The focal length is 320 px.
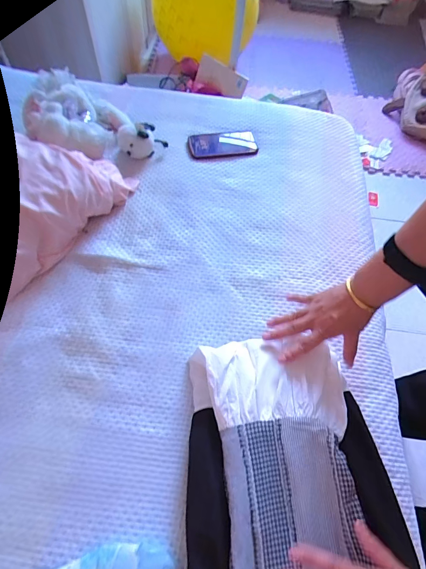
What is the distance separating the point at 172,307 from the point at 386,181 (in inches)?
55.26

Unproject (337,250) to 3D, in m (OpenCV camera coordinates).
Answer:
(0.261, -0.071, 0.670)

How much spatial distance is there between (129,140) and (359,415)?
726 mm

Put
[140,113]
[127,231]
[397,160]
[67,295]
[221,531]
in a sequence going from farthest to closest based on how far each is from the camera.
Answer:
[397,160] → [140,113] → [127,231] → [67,295] → [221,531]

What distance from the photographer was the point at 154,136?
2.598ft

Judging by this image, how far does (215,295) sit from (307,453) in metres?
0.297

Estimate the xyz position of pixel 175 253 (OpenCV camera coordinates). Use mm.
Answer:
(-76, -62, 647)

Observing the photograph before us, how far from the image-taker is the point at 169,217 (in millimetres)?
697

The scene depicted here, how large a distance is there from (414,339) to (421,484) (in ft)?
1.462

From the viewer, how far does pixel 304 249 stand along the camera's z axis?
66.0cm

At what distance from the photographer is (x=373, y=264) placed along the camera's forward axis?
1.448 feet

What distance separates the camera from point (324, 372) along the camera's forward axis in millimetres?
498

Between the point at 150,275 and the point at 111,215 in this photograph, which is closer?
the point at 150,275

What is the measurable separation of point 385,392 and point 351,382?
5.9 centimetres

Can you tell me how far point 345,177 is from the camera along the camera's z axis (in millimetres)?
790

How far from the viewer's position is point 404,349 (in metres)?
1.104

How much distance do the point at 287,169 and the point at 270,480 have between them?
661 mm

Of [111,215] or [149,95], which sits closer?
[111,215]

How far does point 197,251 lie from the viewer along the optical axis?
2.139 feet

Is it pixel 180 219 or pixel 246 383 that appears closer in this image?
pixel 246 383

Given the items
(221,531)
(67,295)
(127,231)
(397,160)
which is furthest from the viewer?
(397,160)

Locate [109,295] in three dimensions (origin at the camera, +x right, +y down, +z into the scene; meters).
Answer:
(-0.192, 0.021, 0.594)

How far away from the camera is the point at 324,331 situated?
0.485 metres
